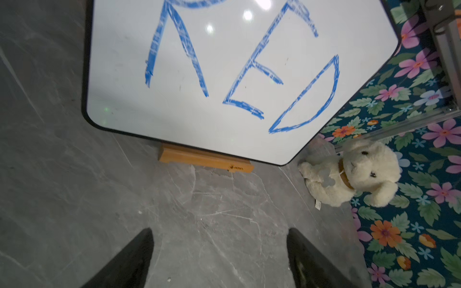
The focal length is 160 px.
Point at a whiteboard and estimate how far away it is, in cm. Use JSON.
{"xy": [224, 74], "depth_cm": 21.5}
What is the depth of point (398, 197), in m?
0.62
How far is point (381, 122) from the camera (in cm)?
66.4
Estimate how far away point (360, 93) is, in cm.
56.2
